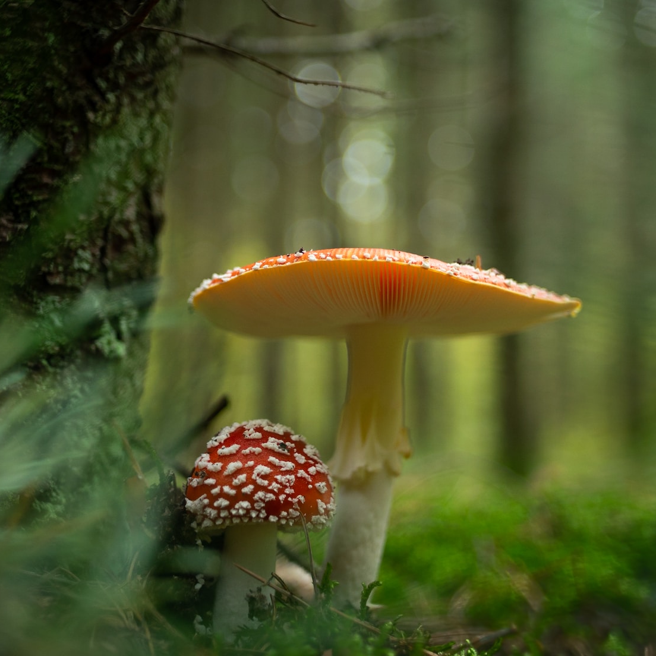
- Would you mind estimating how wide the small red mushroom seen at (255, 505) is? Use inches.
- ~2.0 in.
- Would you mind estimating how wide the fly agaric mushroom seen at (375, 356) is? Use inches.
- ~5.7 in.
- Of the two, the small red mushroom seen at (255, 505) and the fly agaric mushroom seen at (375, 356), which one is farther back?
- The fly agaric mushroom.
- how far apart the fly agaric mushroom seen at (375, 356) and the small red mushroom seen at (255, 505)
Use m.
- ~0.090 m.
